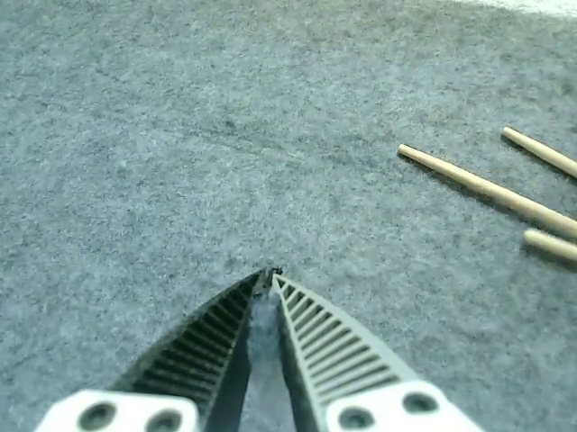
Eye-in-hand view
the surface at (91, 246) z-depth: 19.7 centimeters
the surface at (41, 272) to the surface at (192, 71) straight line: 14.0 centimeters
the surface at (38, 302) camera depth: 18.5 centimeters
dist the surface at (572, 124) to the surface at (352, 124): 10.6 centimeters
